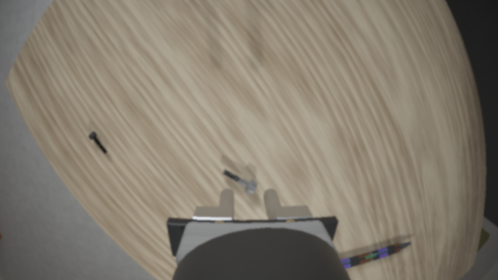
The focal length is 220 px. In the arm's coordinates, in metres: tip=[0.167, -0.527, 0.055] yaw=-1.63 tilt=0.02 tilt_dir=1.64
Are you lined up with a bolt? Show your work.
Bolt: at (249, 184)
Spot straight below the gripper: (246, 165)
Offset right in the picture ≈ 0.003 m
Offset up in the picture ≈ -0.016 m
Picture right, in the arm's axes = (cos(yaw), sin(yaw)) = (cos(-1.63), sin(-1.63)) = (-0.059, -0.998)
Picture up, in the arm's axes = (-sin(yaw), cos(yaw)) = (0.998, -0.059)
Move = offset right × picture right + offset up × picture up = 0.003 × (-0.059, -0.998) + (-0.016) × (0.998, -0.059) = (-0.016, -0.002) m
Target = tip + move = (0.167, -0.527) + (-0.016, -0.002) = (0.151, -0.529) m
Distance to move = √((-0.016)² + (-0.002)²) = 0.016 m
Lined up (within 0.02 m)? 0.016 < 0.02, so yes
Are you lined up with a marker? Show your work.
Marker: at (374, 255)
Spot straight below the gripper: (246, 165)
Offset right in the picture ≈ 0.180 m
Offset up in the picture ≈ -0.129 m
Picture right, in the arm's axes = (cos(yaw), sin(yaw)) = (cos(-1.63), sin(-1.63)) = (-0.059, -0.998)
Picture up, in the arm's axes = (-sin(yaw), cos(yaw)) = (0.998, -0.059)
Move = offset right × picture right + offset up × picture up = 0.180 × (-0.059, -0.998) + (-0.129) × (0.998, -0.059) = (-0.139, -0.172) m
Target = tip + move = (0.167, -0.527) + (-0.139, -0.172) = (0.028, -0.699) m
Distance to move = √((-0.139)² + (-0.172)²) = 0.221 m
Lined up (within 0.02 m)? 0.221 ≥ 0.02, so no
